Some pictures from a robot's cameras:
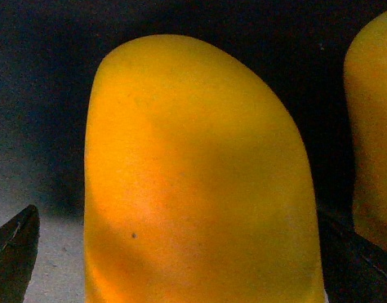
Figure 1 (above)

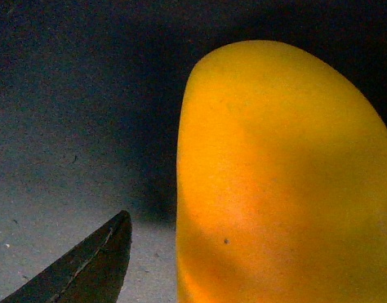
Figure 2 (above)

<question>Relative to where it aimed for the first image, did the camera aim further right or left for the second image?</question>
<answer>left</answer>
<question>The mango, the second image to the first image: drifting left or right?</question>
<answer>left</answer>
